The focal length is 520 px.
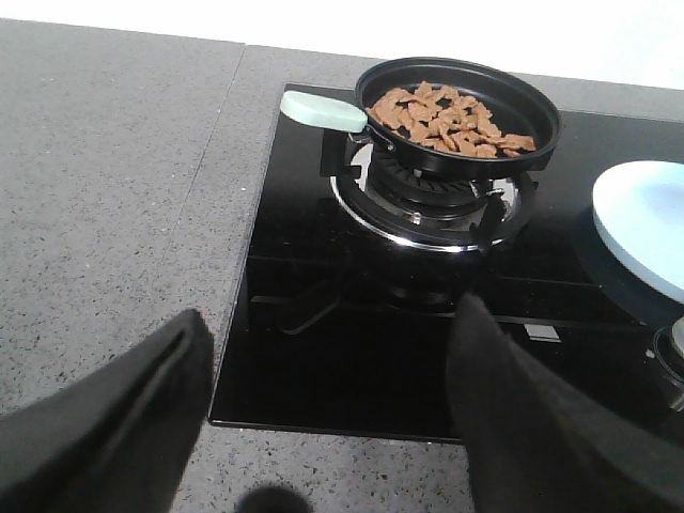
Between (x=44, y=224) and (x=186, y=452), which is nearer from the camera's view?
(x=186, y=452)

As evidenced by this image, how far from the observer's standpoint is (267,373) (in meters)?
0.32

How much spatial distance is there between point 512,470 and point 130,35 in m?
0.69

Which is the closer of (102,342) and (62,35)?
(102,342)

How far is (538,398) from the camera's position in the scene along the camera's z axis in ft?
0.28

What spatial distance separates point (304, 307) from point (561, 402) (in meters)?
0.29

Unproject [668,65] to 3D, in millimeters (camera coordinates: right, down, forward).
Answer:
(422, -216, 683)

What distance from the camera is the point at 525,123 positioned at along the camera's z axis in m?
0.44

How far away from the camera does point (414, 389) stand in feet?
1.06

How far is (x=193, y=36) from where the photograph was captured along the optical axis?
2.194ft

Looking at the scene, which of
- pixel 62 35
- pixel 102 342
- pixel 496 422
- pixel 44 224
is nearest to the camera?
pixel 496 422

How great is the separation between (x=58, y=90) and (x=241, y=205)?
26.2 centimetres

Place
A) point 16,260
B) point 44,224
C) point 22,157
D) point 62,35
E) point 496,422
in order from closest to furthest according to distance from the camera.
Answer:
point 496,422, point 16,260, point 44,224, point 22,157, point 62,35

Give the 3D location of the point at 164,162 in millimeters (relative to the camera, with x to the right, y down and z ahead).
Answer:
(-160, -62, 470)

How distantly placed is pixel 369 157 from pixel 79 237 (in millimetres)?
239

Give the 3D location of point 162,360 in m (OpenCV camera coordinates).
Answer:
(-0.031, 0.022, 0.091)

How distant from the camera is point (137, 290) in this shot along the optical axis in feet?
1.18

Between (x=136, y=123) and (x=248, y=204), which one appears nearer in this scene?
(x=248, y=204)

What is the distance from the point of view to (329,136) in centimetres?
41.4

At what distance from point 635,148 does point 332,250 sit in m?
0.38

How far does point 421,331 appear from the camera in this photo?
0.35 m

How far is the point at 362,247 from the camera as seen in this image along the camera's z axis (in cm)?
41.0
